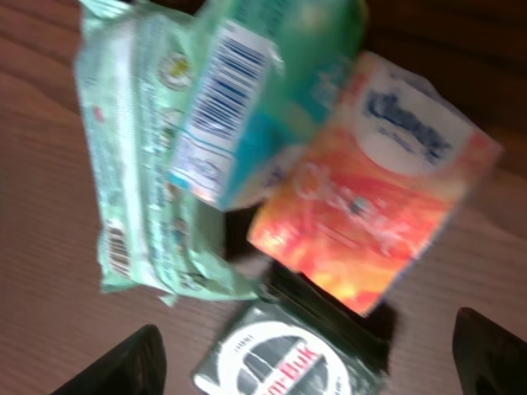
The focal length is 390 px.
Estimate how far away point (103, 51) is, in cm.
12.8
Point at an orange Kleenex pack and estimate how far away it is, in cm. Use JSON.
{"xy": [373, 201], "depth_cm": 12.2}
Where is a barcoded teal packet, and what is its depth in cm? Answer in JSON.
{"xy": [230, 108], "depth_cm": 10.2}
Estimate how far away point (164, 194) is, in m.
0.13
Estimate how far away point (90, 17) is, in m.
0.14
